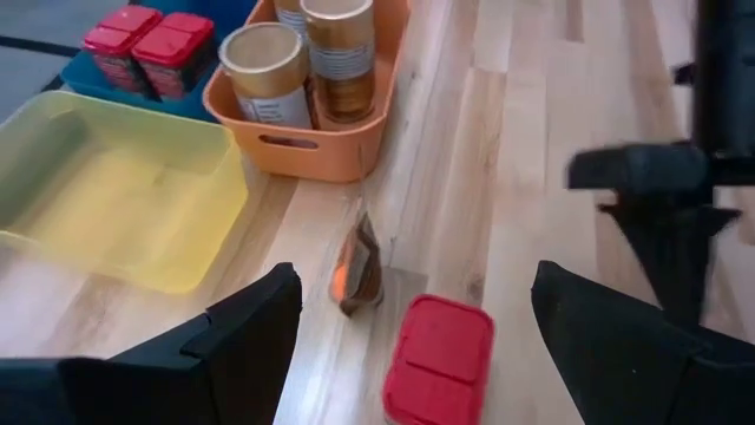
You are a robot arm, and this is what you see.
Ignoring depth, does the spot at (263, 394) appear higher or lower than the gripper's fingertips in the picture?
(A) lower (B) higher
A
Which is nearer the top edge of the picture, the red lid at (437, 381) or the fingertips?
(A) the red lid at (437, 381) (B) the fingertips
B
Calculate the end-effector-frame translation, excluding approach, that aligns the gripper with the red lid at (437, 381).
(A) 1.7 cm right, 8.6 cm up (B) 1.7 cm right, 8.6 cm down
B
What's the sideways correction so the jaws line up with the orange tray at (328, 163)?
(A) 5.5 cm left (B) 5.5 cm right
A
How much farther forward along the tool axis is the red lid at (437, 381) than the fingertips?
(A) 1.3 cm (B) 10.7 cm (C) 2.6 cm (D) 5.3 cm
D
